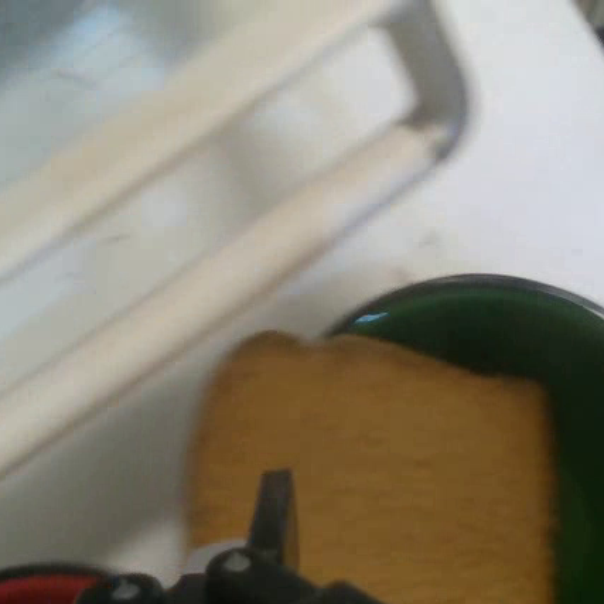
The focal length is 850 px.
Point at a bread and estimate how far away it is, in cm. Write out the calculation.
Position in the image: (422, 460)
Edges: (197, 429), (555, 525)
Span in pixels = sqrt((555 - 197)**2 + (525 - 429)**2) = 371 px
Physical span ~ 12.7 cm
Distance from the camera = focal length * physical span / span in pixels = 850 * 12.7 / 371 = 29.1 cm
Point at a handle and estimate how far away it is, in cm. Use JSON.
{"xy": [113, 374], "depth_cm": 24.2}
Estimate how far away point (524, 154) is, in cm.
36.8
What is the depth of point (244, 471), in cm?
25.9
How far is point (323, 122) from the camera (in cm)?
38.5
